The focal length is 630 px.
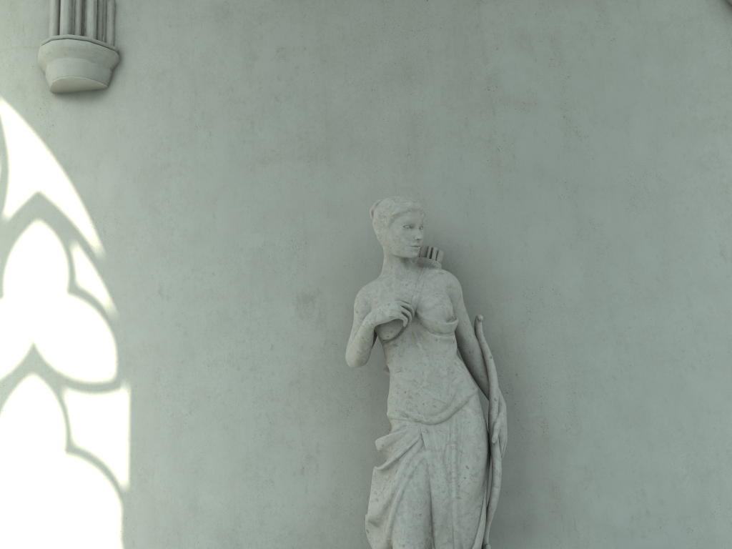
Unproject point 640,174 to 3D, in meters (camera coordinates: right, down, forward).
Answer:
(1.71, -0.62, 3.94)

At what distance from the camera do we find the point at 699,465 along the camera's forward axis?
11.9 feet

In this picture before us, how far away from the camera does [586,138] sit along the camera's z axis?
401cm

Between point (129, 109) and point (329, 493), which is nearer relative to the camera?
point (329, 493)

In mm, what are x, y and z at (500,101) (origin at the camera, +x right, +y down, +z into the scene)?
(872, -1117, 4102)

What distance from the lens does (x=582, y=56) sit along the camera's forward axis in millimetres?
4099

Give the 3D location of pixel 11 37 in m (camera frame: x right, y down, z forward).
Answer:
(-2.54, -1.70, 4.55)

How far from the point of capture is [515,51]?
415 centimetres

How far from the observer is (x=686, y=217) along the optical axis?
386 centimetres

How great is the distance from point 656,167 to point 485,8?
152cm

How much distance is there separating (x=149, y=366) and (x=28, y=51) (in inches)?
96.2

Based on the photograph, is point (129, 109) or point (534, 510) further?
point (129, 109)

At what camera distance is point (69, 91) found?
4.42 metres

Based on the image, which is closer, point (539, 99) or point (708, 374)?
point (708, 374)

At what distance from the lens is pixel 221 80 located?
4328 mm

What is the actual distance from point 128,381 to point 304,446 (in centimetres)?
122

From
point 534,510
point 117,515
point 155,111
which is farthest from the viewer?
point 155,111

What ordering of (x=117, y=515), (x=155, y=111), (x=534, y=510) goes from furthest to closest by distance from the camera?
(x=155, y=111) → (x=117, y=515) → (x=534, y=510)

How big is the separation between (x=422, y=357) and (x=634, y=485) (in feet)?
4.92

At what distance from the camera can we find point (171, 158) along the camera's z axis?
4.27 meters

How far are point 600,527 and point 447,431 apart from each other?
1.16 metres

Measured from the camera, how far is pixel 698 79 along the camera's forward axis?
4.00 meters

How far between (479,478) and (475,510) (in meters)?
0.16
